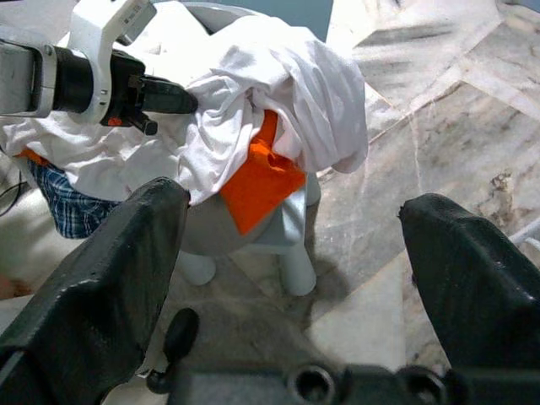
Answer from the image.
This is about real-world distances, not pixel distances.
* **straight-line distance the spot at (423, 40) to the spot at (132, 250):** 134.9 cm
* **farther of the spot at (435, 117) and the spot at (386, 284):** the spot at (435, 117)
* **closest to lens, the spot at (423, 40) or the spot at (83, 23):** the spot at (83, 23)
